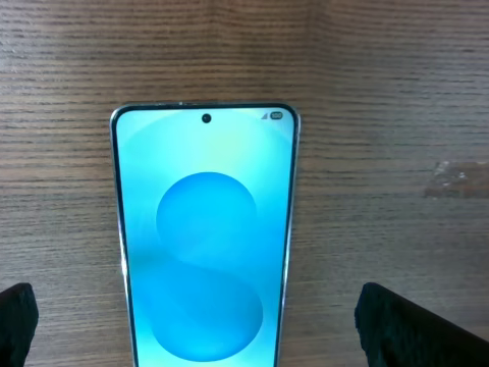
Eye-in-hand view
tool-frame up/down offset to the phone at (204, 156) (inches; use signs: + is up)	1
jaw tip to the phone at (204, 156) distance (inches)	2
